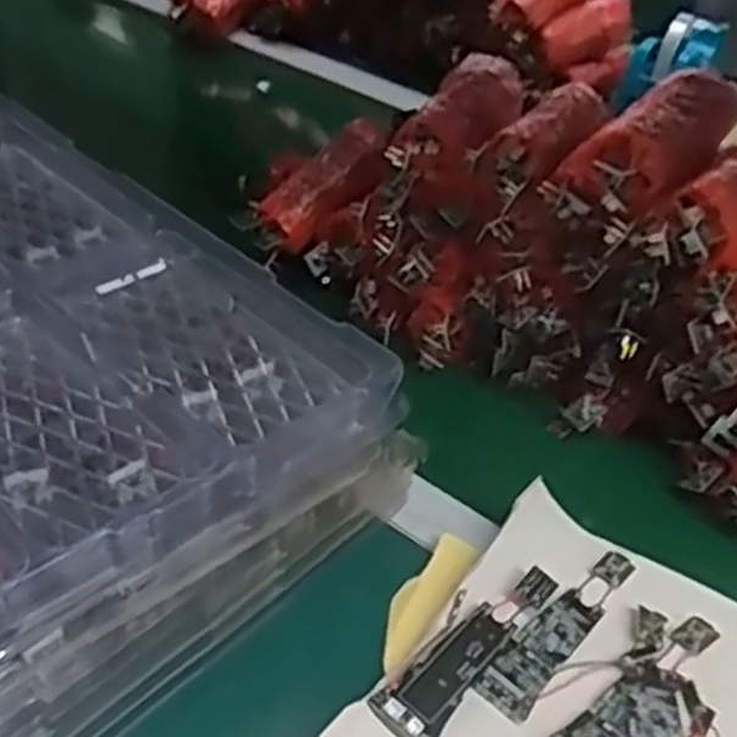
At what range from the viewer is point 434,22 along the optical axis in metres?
0.978

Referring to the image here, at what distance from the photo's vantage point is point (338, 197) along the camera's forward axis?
68.1 centimetres

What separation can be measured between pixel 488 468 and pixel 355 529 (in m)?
0.156

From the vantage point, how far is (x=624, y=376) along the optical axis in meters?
0.574

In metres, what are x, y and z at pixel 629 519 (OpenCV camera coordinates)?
(0.158, 0.097, 0.570)

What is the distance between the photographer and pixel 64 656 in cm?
34.4

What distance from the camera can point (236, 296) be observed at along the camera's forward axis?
1.672ft

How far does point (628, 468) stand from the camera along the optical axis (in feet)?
1.893

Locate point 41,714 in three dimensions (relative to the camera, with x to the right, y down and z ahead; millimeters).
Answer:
(-132, 140, 331)

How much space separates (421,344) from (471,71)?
17.6 cm

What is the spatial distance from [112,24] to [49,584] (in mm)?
1241

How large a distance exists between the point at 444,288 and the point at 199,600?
0.994 feet

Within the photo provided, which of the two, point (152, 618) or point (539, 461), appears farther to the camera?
point (539, 461)

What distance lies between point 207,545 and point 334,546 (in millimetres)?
92

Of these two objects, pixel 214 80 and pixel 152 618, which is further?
pixel 214 80

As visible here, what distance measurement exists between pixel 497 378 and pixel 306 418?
0.224m

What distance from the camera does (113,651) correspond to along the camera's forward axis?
357 mm

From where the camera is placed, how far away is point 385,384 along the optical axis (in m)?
0.436

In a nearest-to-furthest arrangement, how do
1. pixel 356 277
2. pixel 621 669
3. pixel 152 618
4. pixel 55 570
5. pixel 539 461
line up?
pixel 55 570 → pixel 152 618 → pixel 621 669 → pixel 539 461 → pixel 356 277

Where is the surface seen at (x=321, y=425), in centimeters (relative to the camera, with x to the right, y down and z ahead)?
(-2.3, 2.9, 42.2)

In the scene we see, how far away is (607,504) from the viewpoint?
0.576m

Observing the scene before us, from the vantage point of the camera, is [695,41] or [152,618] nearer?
[152,618]

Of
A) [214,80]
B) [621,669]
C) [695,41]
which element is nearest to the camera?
[621,669]
